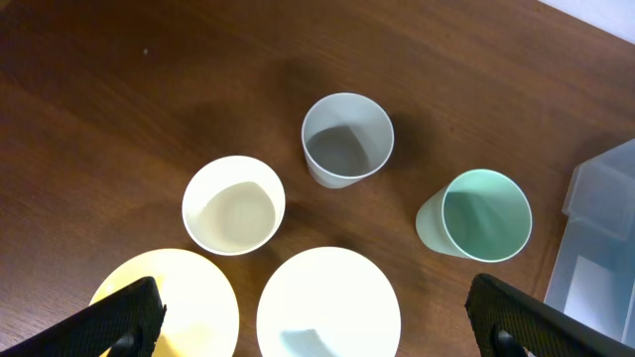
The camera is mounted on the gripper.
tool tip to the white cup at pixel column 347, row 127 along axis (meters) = 0.243
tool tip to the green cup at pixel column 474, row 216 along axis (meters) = 0.208
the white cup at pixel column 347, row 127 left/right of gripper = right
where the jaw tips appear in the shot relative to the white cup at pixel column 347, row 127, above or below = below
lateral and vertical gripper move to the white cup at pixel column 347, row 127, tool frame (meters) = right 0.030, then down 0.024
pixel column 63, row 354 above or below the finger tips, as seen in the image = below
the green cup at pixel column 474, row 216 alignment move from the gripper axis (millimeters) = right 160, then down 106
